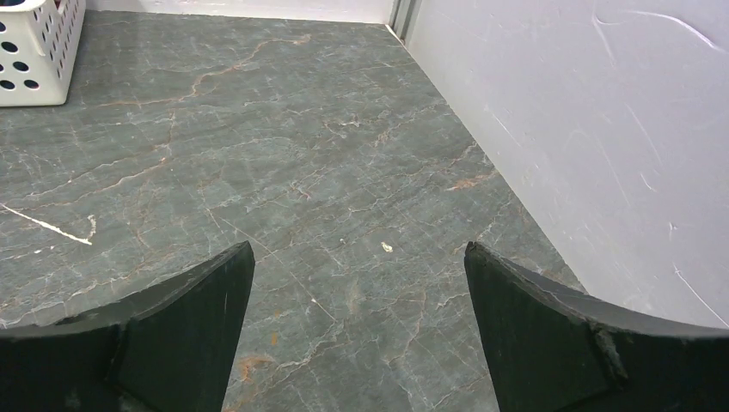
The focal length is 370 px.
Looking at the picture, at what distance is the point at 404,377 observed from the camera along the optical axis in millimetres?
223

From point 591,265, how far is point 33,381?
380mm

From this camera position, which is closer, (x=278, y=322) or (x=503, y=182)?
(x=278, y=322)

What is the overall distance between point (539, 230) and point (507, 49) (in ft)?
0.640

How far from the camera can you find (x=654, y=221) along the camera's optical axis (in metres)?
0.281

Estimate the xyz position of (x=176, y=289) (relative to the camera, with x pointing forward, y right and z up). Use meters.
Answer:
(0.094, -0.047, -0.021)

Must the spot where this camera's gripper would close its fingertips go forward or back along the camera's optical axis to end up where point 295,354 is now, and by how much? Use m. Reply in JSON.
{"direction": "forward", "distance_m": 0.069}

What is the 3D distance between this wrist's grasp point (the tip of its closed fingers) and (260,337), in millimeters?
111

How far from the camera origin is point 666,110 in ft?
0.860

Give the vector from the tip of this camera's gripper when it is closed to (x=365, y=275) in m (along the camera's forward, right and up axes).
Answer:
(0.114, 0.004, -0.032)

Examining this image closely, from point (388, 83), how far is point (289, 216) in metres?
0.234

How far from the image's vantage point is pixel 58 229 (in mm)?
240

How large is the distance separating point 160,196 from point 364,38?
354 millimetres

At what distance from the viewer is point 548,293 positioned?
3.62 inches

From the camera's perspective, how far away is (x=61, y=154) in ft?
0.919

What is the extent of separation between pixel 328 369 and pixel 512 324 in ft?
0.474

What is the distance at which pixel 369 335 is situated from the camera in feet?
0.774

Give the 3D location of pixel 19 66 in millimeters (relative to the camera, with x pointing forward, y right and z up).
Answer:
(278, -258, 106)

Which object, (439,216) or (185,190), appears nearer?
(185,190)

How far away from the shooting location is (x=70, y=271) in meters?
0.225

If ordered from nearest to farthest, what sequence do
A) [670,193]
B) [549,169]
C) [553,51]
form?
[670,193] → [553,51] → [549,169]

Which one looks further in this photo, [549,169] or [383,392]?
[549,169]

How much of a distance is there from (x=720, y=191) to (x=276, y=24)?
477 mm

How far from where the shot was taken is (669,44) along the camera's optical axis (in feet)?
0.842

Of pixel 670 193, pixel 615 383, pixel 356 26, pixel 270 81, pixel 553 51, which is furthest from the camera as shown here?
pixel 356 26

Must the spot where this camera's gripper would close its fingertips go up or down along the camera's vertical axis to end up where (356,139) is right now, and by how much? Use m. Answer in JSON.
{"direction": "up", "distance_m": 0.082}

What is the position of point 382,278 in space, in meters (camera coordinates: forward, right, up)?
(0.265, 0.014, -0.051)
